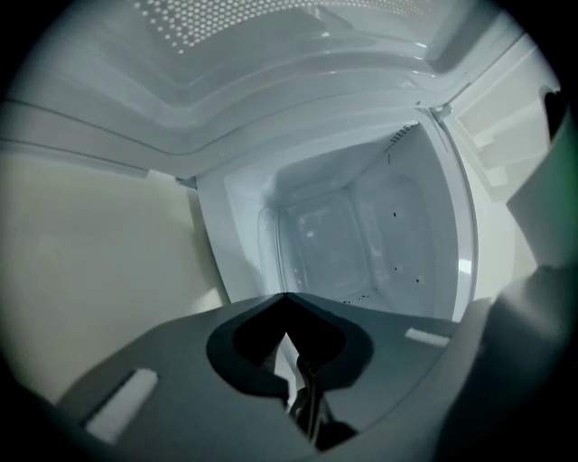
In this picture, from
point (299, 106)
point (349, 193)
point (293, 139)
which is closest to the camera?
point (299, 106)

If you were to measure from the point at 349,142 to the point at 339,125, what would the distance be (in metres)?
0.02

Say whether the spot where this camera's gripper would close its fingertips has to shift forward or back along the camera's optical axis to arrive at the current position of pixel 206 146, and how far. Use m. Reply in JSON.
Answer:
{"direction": "back", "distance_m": 0.045}

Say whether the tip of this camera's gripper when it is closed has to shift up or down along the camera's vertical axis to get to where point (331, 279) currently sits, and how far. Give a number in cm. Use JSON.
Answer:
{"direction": "down", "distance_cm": 7.2}

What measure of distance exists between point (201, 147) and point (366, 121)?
10.9 cm

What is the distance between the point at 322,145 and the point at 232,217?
8.6 centimetres

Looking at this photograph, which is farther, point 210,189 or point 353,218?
point 353,218

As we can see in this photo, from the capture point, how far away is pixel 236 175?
0.10 metres

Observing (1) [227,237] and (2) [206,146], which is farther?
(1) [227,237]

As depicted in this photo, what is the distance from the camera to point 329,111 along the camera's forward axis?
6.4cm

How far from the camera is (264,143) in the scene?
7.8 cm

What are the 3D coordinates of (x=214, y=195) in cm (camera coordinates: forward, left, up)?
(9.3, 5.5, 2.6)

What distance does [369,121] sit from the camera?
0.241ft

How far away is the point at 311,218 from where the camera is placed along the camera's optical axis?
32.3 centimetres

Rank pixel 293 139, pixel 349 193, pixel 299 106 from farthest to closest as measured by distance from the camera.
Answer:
pixel 349 193, pixel 293 139, pixel 299 106

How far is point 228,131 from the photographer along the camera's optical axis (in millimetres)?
61

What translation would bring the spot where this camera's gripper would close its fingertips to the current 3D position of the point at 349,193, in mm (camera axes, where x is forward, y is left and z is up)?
(194, -136, 141)

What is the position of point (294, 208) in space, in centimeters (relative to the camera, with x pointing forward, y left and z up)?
(32.0, -1.5, 5.1)

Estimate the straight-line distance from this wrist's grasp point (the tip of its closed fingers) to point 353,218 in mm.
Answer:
267

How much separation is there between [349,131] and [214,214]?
0.384 feet

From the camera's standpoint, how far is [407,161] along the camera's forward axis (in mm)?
106

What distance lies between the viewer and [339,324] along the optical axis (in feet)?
0.20

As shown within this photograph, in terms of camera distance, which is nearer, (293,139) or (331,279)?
(293,139)

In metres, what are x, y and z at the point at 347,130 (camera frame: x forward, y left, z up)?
(0.080, -0.042, 0.071)

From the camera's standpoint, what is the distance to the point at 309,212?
32.2cm

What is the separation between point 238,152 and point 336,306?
0.384ft

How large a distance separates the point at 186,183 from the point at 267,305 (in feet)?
0.36
